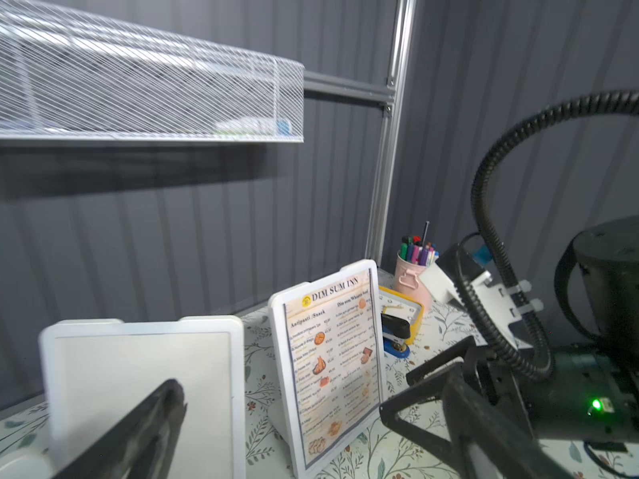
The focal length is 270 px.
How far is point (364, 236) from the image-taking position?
868 mm

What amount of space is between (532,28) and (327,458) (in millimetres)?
756

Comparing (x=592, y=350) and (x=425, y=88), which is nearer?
(x=592, y=350)

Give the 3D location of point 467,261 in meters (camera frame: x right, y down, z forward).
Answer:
(0.121, 0.017, 0.224)

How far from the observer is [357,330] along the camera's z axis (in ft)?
1.19

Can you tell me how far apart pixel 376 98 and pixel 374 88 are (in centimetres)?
2.5

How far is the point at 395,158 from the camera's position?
786 mm

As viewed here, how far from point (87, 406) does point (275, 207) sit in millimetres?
442

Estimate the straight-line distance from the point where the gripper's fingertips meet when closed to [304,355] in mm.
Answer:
225

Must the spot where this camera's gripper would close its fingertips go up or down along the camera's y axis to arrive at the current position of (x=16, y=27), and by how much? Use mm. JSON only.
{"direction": "up", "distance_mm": 220}

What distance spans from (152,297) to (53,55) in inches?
14.16

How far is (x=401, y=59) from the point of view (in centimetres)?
69.1

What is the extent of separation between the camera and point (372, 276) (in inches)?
14.68

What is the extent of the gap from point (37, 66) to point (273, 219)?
0.42 m

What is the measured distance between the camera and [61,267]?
1.245 feet

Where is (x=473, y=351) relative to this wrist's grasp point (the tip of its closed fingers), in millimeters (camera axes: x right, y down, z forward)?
(126, 33, 124)

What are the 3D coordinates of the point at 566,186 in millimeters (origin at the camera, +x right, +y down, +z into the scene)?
(465, -94, 523)

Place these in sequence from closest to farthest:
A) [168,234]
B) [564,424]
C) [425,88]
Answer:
[564,424] → [168,234] → [425,88]

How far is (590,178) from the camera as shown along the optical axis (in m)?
0.50

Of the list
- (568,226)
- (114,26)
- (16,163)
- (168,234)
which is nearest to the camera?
(114,26)

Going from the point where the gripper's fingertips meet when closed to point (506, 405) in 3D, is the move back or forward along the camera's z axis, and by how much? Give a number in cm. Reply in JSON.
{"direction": "forward", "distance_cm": 8.5}

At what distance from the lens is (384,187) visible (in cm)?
81.2

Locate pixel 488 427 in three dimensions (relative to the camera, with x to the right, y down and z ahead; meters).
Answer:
(0.045, 0.047, 0.073)

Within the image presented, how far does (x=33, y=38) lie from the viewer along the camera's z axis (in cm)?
22.7

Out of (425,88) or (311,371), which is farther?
(425,88)

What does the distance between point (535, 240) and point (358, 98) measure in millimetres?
492

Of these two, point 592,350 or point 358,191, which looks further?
point 358,191
